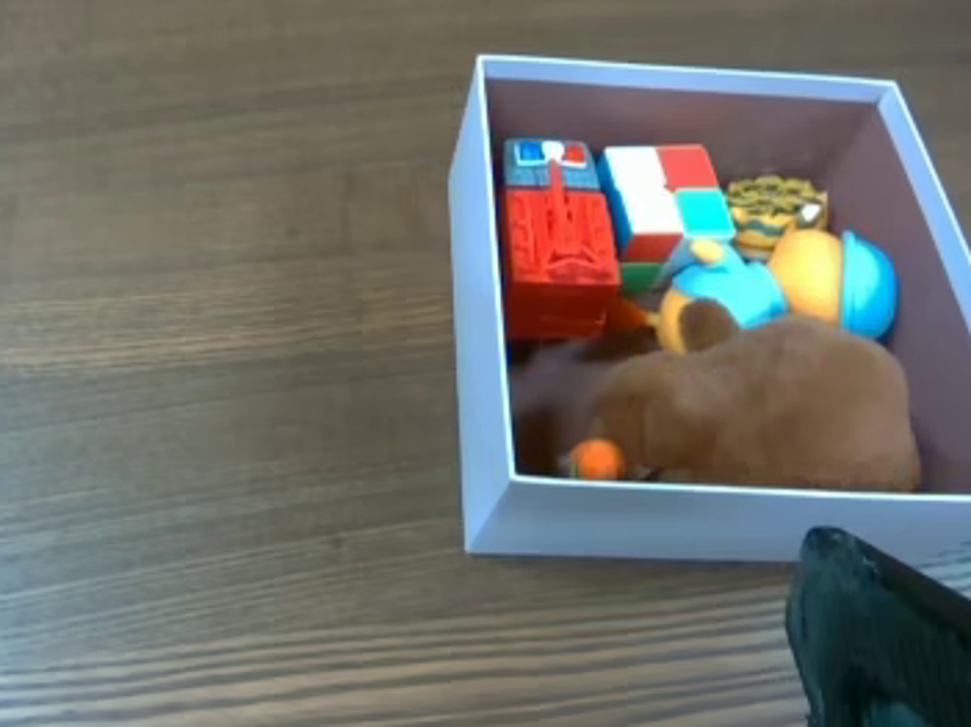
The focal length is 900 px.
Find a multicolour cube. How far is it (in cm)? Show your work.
Position in the image: (659, 181)
Edge pixels: (656, 146), (680, 266)
Apparent span = sqrt((680 - 656)^2 + (266 - 146)^2) = 122 px
Actual span: about 5.7 cm
Distance = focal length * actual span / apparent span = 900 * 5.7 / 122 = 42.0 cm
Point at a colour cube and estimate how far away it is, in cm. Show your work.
Position in the image: (562, 275)
Edge pixels: (558, 141), (562, 334)
Apparent span = sqrt((562 - 558)^2 + (334 - 141)^2) = 193 px
Actual span: about 8.3 cm
Distance = focal length * actual span / apparent span = 900 * 8.3 / 193 = 38.7 cm
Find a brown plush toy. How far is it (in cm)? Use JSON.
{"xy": [770, 407], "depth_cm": 31.5}
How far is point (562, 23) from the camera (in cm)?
53.5
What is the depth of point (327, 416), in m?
0.393
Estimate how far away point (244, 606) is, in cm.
34.9
